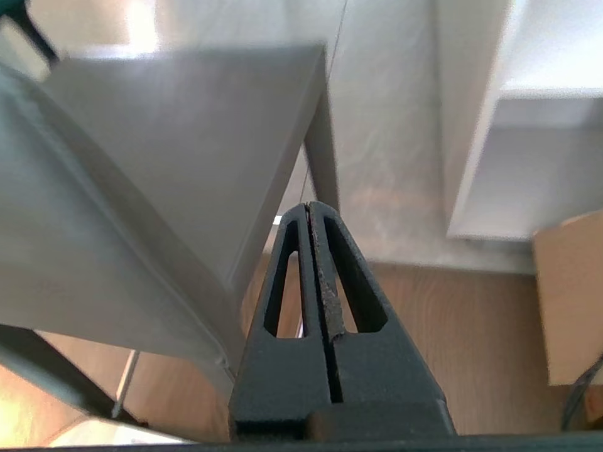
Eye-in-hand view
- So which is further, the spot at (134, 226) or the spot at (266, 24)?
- The spot at (266, 24)
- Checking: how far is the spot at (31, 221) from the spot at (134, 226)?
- 4.9 cm
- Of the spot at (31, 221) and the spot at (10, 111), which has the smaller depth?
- The spot at (10, 111)
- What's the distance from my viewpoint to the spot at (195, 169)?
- 41.7 cm
